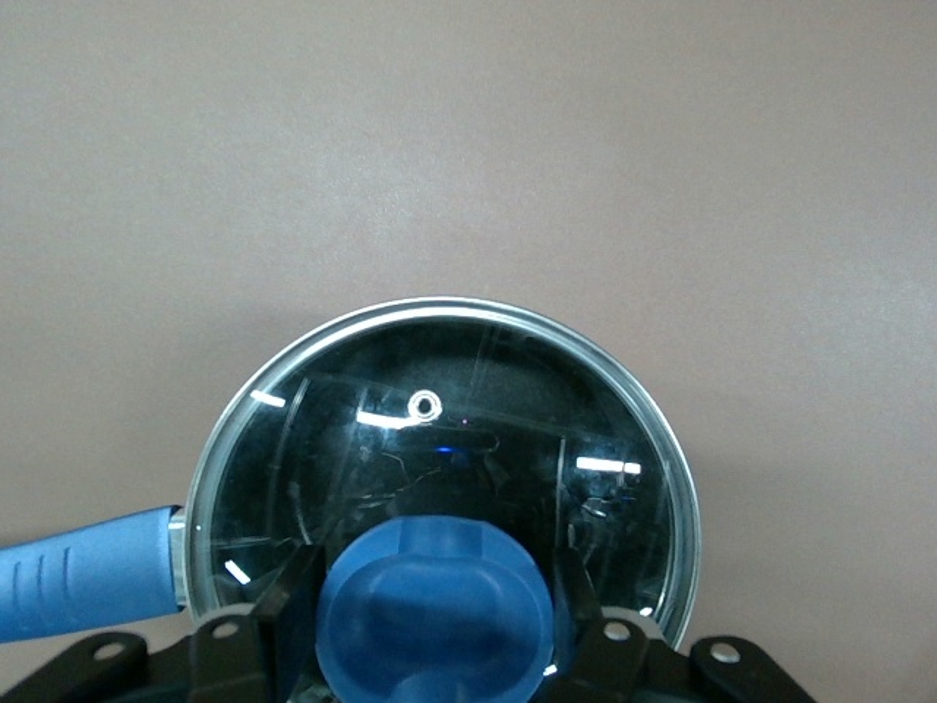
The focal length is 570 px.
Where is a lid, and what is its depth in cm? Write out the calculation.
Pixel: (428, 406)
Endpoints: (206, 449), (689, 479)
Size in pixels = sqrt((689 - 206)^2 + (479 - 449)^2) = 484 px
Physical size ≈ 15.7 cm
Distance = focal length * physical size / size in pixels = 570 * 15.7 / 484 = 18.5 cm
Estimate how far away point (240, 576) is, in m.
0.185
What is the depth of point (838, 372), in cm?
27.5
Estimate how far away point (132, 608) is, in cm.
19.4
